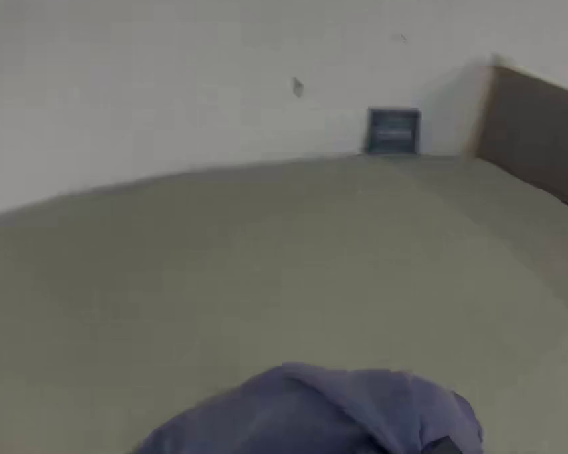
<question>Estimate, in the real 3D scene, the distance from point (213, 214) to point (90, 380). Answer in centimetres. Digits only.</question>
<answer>39</answer>
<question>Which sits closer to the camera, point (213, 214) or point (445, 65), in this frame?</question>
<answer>point (213, 214)</answer>
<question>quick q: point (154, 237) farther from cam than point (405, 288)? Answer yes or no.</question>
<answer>Yes</answer>
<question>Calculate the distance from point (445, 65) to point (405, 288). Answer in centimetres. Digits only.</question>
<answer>81</answer>
